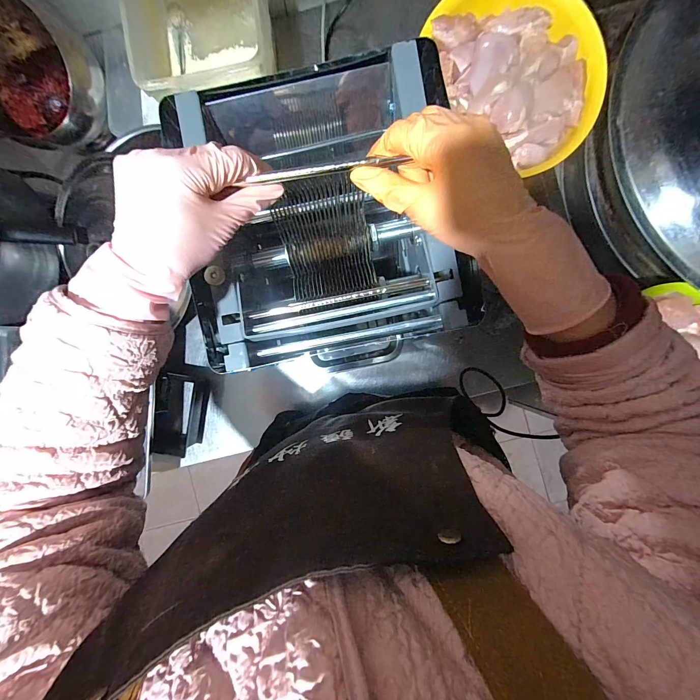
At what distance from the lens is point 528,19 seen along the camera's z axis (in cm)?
51.2

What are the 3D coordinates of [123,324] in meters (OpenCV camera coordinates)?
(-0.156, -0.017, 0.220)

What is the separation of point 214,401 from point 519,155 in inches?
27.11

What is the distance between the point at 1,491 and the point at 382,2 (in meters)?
1.022

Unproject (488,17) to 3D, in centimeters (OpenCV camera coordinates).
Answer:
(23.0, -55.2, 53.1)

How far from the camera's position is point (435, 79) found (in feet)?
0.997

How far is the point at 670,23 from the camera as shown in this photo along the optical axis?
471 millimetres

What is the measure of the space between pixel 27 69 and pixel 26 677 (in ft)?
2.923

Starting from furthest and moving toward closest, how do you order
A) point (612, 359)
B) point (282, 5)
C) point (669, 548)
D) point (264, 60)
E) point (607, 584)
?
point (282, 5) → point (264, 60) → point (612, 359) → point (669, 548) → point (607, 584)

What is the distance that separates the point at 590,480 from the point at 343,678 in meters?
0.231

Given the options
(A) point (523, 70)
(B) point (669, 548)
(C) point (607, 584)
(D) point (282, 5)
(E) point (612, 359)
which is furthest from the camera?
(D) point (282, 5)

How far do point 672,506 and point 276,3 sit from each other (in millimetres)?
936

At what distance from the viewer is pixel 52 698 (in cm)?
14.7

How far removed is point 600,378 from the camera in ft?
0.796

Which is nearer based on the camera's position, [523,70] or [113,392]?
[113,392]

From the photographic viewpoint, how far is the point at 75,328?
0.683 feet

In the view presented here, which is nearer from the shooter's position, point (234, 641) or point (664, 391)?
point (234, 641)

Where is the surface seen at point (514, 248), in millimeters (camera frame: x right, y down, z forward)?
(111, -68, 216)

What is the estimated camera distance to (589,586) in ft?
0.452

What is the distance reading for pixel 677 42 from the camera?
1.526 feet

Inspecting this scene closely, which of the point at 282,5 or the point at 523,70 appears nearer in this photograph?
the point at 523,70

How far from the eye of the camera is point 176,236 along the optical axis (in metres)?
0.205

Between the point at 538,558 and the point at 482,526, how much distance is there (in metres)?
0.027
